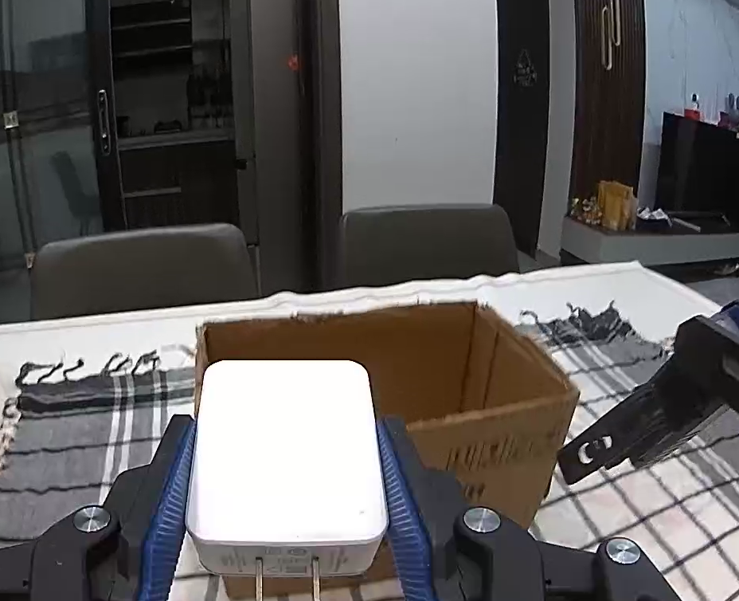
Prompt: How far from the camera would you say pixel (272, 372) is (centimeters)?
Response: Roughly 12.2 cm.

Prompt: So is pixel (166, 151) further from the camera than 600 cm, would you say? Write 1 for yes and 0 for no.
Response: 0

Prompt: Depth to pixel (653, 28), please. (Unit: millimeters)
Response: Roughly 2534 mm.

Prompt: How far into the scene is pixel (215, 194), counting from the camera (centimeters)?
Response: About 328.1 cm.

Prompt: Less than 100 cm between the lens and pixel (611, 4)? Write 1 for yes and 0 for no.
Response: 0

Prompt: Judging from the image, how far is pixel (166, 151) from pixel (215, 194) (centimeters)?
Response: ~47.0 cm

